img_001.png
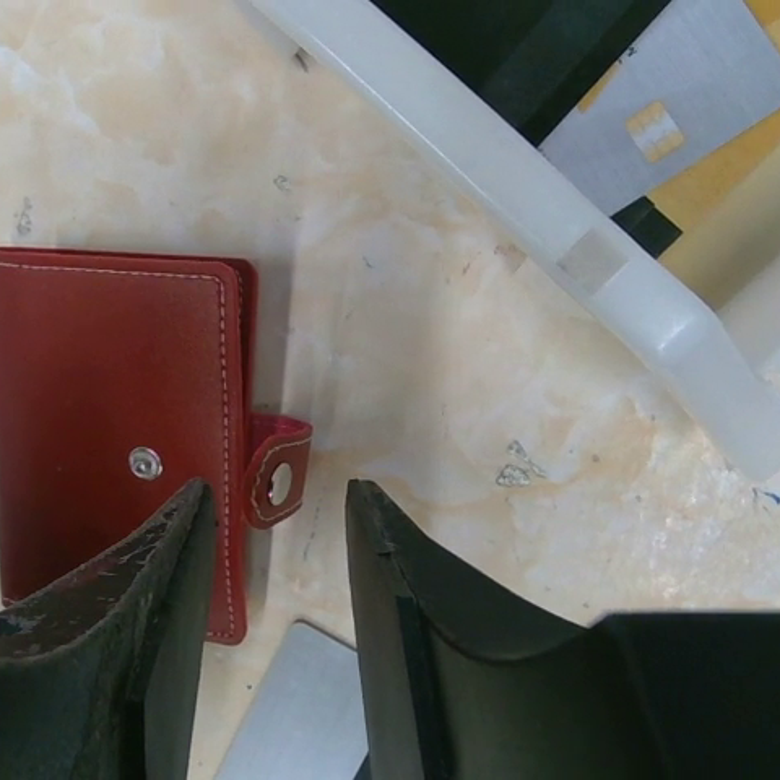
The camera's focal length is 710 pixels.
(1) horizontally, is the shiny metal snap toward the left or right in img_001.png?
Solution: left
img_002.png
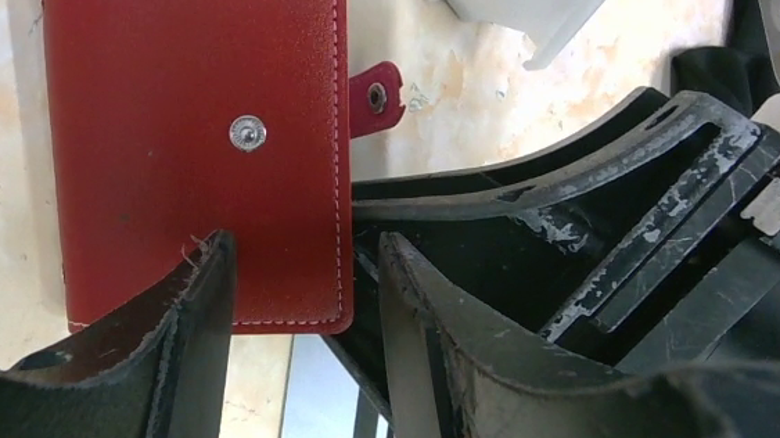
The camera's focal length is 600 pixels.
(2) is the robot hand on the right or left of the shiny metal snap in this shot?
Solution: right
